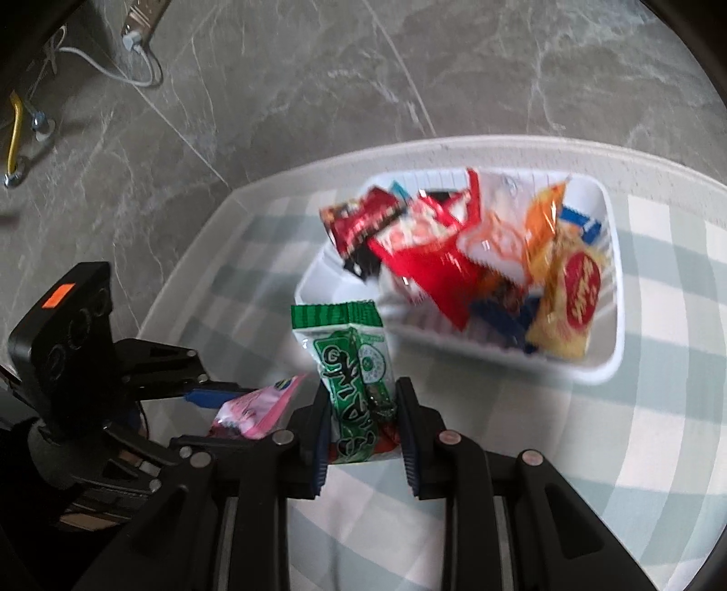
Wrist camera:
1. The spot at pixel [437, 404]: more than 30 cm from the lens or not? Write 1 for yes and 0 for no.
0
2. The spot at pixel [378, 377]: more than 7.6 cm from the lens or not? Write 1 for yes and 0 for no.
1
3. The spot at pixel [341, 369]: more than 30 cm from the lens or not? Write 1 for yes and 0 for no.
0
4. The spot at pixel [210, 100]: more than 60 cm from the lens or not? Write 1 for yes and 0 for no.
0
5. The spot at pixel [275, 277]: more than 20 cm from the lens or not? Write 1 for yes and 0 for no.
1
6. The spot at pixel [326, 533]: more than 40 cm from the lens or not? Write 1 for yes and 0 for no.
0
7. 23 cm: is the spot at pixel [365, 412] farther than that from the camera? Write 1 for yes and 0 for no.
0
